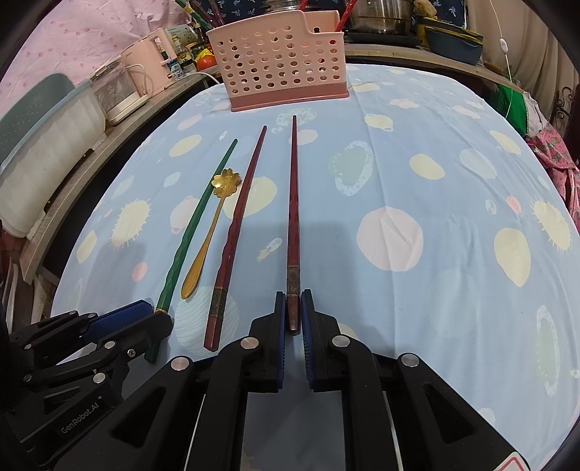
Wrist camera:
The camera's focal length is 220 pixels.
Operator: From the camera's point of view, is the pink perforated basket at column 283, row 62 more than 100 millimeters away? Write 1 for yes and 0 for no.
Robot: 1
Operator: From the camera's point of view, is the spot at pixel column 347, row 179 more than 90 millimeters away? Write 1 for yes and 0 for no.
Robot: 1
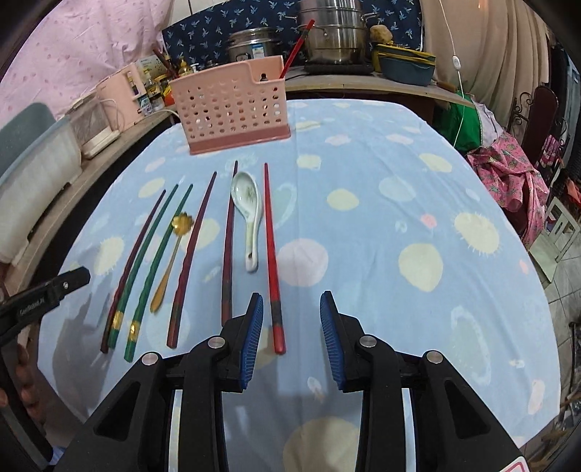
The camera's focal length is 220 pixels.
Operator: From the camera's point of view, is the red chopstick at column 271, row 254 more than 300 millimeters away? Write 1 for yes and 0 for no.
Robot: 0
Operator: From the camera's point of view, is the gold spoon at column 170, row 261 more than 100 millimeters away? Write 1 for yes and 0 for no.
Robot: 1
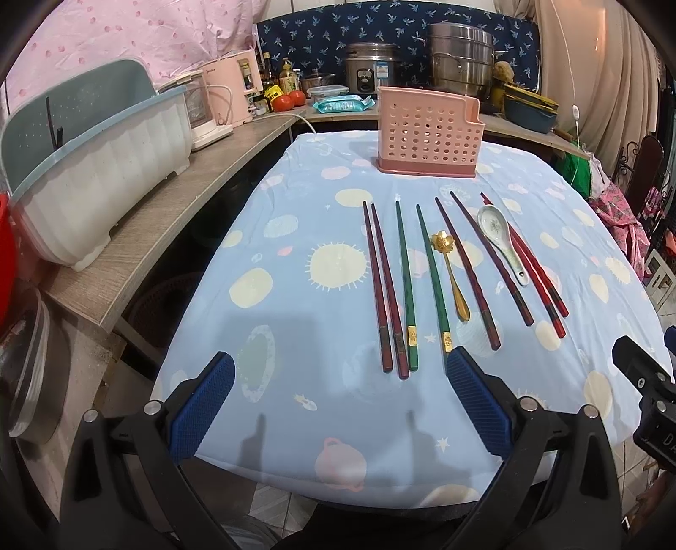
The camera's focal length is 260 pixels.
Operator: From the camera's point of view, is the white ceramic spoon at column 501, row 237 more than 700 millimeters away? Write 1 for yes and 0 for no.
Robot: 0
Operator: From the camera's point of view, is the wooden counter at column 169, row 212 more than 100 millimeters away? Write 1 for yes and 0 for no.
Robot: 1
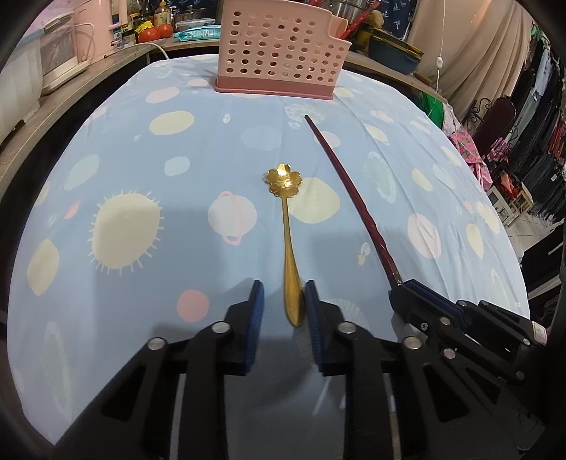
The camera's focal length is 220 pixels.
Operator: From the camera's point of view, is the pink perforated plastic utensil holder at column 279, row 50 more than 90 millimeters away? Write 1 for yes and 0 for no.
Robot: 1
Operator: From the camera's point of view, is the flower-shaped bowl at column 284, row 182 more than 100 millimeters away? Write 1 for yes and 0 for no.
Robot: 1
